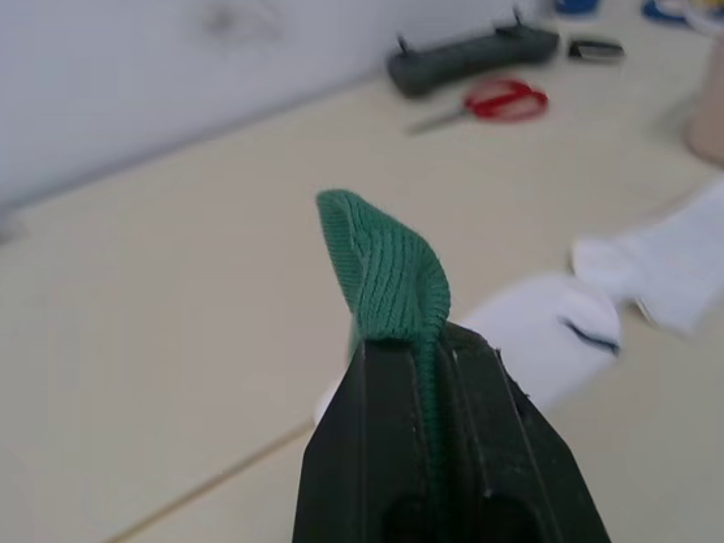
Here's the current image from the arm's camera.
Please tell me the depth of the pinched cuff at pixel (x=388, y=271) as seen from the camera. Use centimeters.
9.0 cm

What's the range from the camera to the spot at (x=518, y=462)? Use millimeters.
60 mm

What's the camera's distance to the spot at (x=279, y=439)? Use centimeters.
31.6 cm

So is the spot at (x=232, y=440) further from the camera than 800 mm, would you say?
no

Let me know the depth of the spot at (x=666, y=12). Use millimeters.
735 mm

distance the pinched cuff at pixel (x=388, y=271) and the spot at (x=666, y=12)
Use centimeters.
86.1 cm

